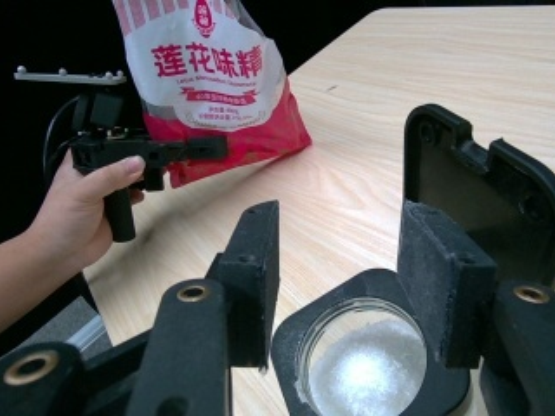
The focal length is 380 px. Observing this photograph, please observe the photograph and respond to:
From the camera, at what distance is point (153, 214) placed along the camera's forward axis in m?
0.47

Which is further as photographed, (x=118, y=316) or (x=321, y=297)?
(x=118, y=316)

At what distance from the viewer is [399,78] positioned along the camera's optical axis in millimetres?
445

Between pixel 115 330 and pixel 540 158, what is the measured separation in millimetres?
398

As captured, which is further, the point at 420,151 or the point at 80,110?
the point at 80,110

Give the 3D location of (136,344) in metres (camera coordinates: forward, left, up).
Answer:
(0.069, 0.025, -0.024)

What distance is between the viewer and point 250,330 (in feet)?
0.25

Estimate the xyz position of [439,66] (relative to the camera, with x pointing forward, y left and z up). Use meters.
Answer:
(0.427, -0.191, 0.166)

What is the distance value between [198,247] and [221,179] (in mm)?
102

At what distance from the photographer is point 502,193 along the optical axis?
0.11m

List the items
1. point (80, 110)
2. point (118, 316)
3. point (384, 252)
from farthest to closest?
point (118, 316) > point (80, 110) > point (384, 252)

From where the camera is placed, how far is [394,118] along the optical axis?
0.40 metres

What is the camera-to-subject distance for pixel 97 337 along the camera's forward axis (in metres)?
1.28

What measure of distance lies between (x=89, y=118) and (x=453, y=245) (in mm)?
346

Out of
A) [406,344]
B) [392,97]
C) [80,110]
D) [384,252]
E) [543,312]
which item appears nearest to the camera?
[543,312]

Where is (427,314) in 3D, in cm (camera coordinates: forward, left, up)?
(8.3, -3.4, -2.4)

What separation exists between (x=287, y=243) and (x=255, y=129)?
0.393ft

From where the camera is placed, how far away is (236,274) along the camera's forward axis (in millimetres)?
73

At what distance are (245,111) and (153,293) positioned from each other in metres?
0.20

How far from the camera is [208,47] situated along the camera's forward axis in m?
0.32

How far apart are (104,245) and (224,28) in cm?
23.0

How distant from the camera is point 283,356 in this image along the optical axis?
175 mm

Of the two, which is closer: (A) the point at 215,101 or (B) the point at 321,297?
(B) the point at 321,297
